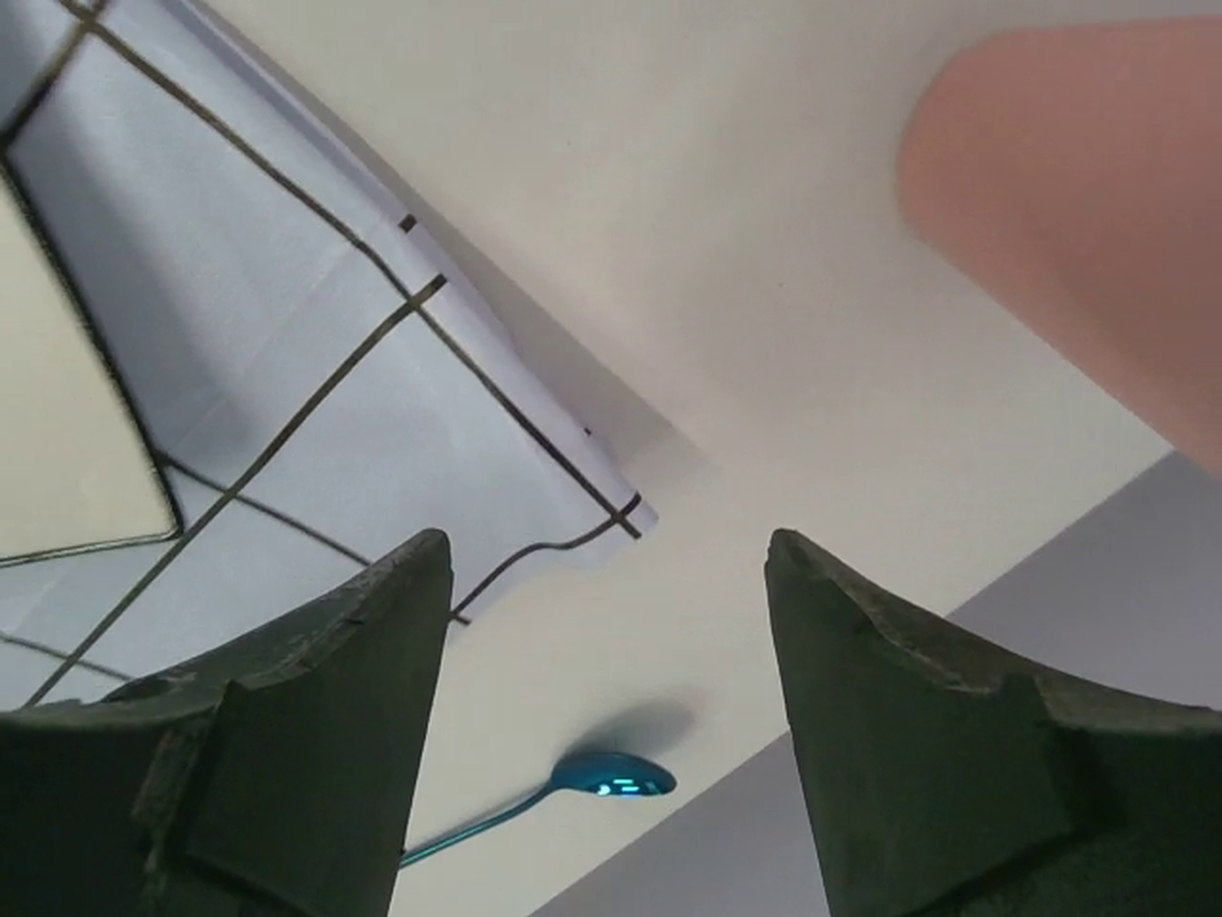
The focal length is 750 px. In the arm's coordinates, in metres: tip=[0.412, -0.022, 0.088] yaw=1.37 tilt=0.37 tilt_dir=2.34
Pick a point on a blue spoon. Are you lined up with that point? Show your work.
Blue spoon: pixel (592, 772)
Spot straight below the gripper: (546, 362)
Offset right in the picture: about 0.010 m
Offset up in the picture: about -0.189 m
Picture right, in the arm's axes = (cos(yaw), sin(yaw)) = (cos(1.37), sin(1.37)) = (0.199, 0.980)
Picture up, in the arm's axes = (-sin(yaw), cos(yaw)) = (-0.980, 0.199)
Move = offset right * picture right + offset up * picture up = 0.010 * (0.199, 0.980) + (-0.189) * (-0.980, 0.199) = (0.187, -0.028) m
New position = tip + move = (0.412, -0.022) + (0.187, -0.028) = (0.599, -0.050) m
Length of the move = sqrt(0.187^2 + (-0.028)^2) = 0.189 m
Lined up (within 0.02 m)? 0.189 >= 0.02, so no
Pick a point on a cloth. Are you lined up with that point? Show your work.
Cloth: pixel (337, 402)
Spot straight below the gripper: (546, 362)
Offset right in the picture: about -0.058 m
Offset up in the picture: about -0.005 m
Picture right, in the arm's axes = (cos(yaw), sin(yaw)) = (cos(1.37), sin(1.37)) = (0.199, 0.980)
Picture up, in the arm's axes = (-sin(yaw), cos(yaw)) = (-0.980, 0.199)
Move = offset right * picture right + offset up * picture up = -0.058 * (0.199, 0.980) + (-0.005) * (-0.980, 0.199) = (-0.007, -0.058) m
New position = tip + move = (0.412, -0.022) + (-0.007, -0.058) = (0.405, -0.080) m
Length of the move = sqrt((-0.007)^2 + (-0.058)^2) = 0.058 m
Lined up (within 0.02 m)? 0.058 >= 0.02, so no
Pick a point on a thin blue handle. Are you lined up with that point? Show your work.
Thin blue handle: pixel (537, 797)
Spot straight below the gripper: (546, 362)
Offset right in the picture: about -0.014 m
Offset up in the picture: about -0.211 m
Picture right, in the arm's axes = (cos(yaw), sin(yaw)) = (cos(1.37), sin(1.37)) = (0.199, 0.980)
Picture up, in the arm's axes = (-sin(yaw), cos(yaw)) = (-0.980, 0.199)
Move = offset right * picture right + offset up * picture up = -0.014 * (0.199, 0.980) + (-0.211) * (-0.980, 0.199) = (0.204, -0.056) m
New position = tip + move = (0.412, -0.022) + (0.204, -0.056) = (0.616, -0.078) m
Length of the move = sqrt(0.204^2 + (-0.056)^2) = 0.212 m
Lined up (within 0.02 m)? 0.212 >= 0.02, so no
